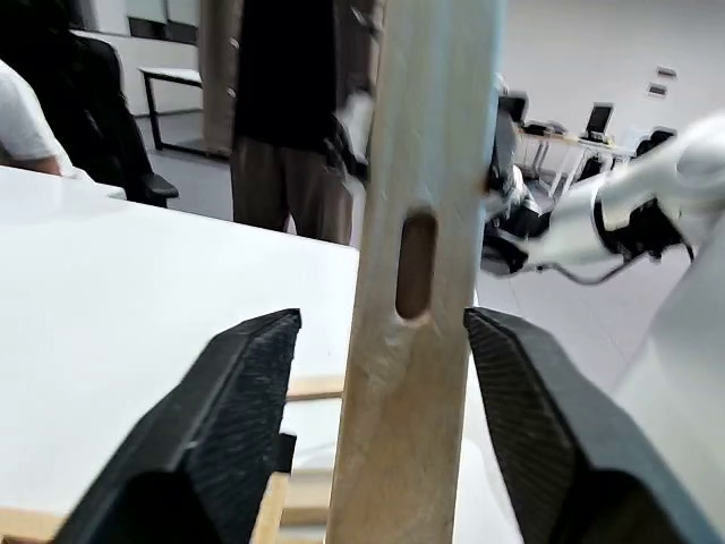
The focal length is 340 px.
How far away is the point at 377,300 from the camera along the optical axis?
0.356 feet

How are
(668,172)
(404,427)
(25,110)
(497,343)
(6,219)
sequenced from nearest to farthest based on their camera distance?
(497,343)
(404,427)
(668,172)
(6,219)
(25,110)

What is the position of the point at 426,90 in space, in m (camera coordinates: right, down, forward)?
(0.018, -0.068, 0.114)

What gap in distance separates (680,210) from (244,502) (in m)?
0.299

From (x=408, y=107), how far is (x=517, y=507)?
116mm

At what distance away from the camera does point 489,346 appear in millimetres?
82

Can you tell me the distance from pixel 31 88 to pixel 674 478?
4.091 feet

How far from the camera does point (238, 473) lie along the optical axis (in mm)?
63

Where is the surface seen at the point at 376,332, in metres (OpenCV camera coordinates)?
(0.002, 0.012, 0.108)

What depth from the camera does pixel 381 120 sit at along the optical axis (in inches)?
4.49

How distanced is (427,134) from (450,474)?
110 mm

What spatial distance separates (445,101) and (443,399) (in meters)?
0.098

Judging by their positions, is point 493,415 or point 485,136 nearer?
point 493,415

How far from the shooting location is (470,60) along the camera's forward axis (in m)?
0.112

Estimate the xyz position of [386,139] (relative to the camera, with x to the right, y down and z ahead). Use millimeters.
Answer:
(5, -51, 113)

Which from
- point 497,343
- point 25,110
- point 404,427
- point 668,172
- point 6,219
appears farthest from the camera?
point 25,110

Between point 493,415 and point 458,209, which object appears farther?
point 458,209

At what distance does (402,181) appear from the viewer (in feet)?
0.368

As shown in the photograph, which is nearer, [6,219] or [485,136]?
[485,136]

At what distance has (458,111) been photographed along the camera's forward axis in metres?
0.115

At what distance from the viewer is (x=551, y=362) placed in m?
0.064

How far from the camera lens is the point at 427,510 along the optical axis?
10.9cm

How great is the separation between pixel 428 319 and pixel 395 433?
0.123ft
